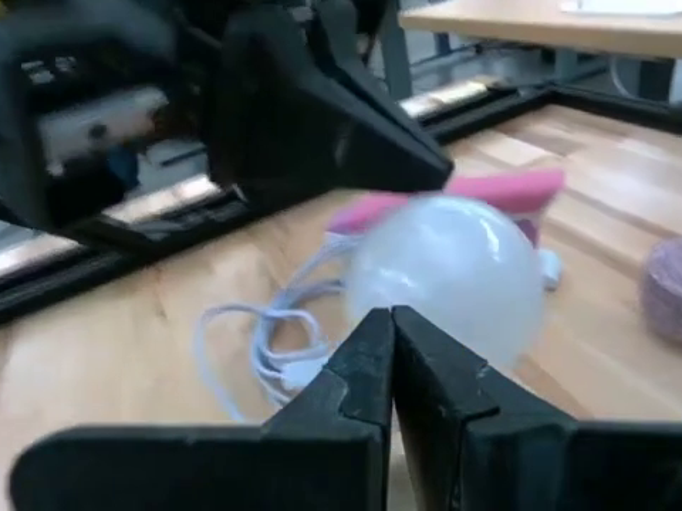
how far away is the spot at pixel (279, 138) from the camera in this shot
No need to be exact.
It's 6 in away.
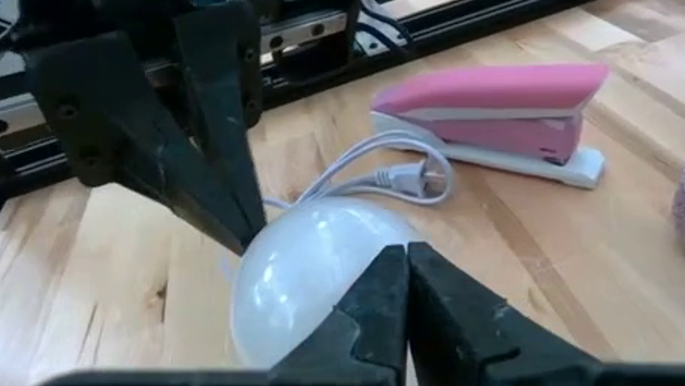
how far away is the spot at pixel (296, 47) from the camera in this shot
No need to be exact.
It's 8 in away.
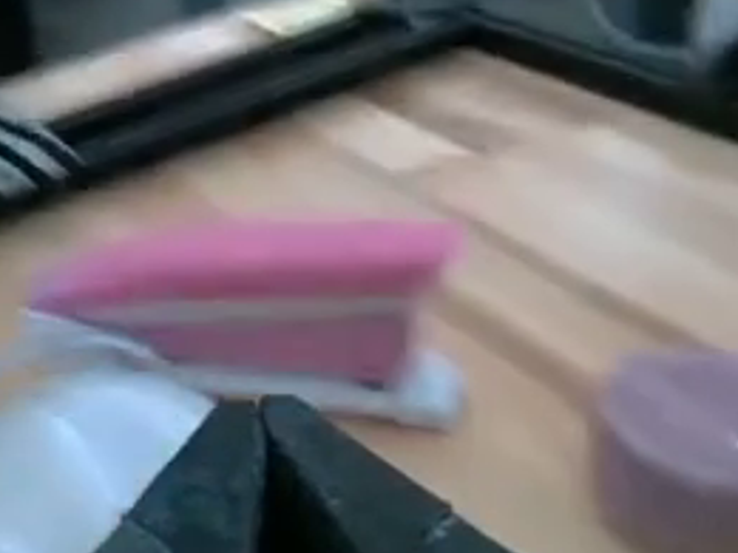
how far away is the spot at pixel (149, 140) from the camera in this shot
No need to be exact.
It's 19 in away.
